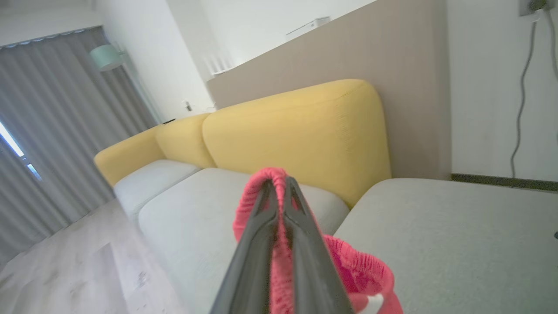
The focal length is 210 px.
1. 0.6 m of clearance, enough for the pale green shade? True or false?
true
